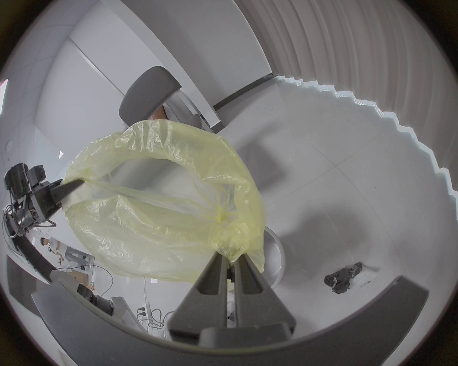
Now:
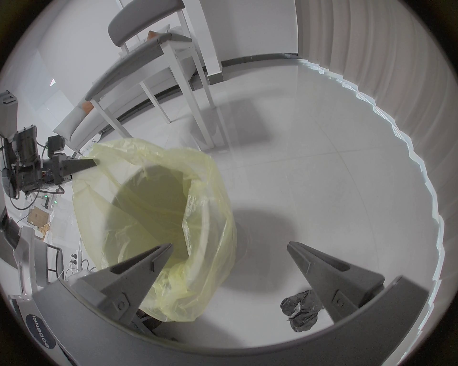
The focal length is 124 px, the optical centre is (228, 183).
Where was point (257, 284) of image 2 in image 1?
[308, 277]
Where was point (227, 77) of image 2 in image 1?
[225, 121]
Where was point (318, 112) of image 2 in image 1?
[311, 134]
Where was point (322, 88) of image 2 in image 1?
[306, 104]
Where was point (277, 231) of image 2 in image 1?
[310, 239]
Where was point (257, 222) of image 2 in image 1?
[296, 238]
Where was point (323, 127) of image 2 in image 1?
[319, 147]
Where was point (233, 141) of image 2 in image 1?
[258, 184]
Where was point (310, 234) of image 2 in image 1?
[332, 234]
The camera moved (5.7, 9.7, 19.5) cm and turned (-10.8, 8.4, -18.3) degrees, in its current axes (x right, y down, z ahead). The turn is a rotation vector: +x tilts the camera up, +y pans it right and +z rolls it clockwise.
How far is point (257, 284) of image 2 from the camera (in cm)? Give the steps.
In image 1: (308, 277)
Lens distortion: too large to triangulate
Depth by eye ≈ 26.3 cm
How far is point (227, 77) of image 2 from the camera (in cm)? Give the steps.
In image 1: (225, 121)
Lens distortion: too large to triangulate
Depth by eye ≈ 102.1 cm
